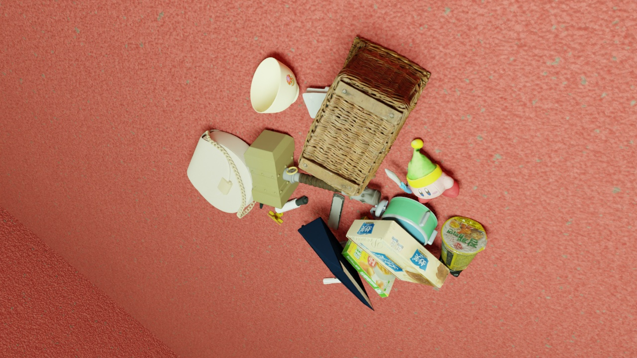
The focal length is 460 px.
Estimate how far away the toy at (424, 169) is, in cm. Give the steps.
Edge pixels: (410, 144), (459, 193)
True size ~ 14.7 cm
Size in pixels = sqrt((459 - 410)**2 + (193 - 144)**2) = 69 px
Distance from the camera = focal length * true size / size in pixels = 460 * 14.7 / 69 = 98.0 cm
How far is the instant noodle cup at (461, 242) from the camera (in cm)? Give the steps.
Edge pixels: (456, 215), (456, 276)
True size ~ 13.9 cm
Size in pixels = 276 - 215 = 61 px
Distance from the camera = focal length * true size / size in pixels = 460 * 13.9 / 61 = 104.8 cm
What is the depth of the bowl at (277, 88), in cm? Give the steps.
Edge pixels: (272, 57), (272, 113)
True size ~ 12.2 cm
Size in pixels = 113 - 57 = 56 px
Distance from the camera = focal length * true size / size in pixels = 460 * 12.2 / 56 = 100.2 cm
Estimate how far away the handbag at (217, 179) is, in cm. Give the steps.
Edge pixels: (221, 130), (221, 210)
True size ~ 21.9 cm
Size in pixels = 210 - 130 = 80 px
Distance from the camera = focal length * true size / size in pixels = 460 * 21.9 / 80 = 125.9 cm
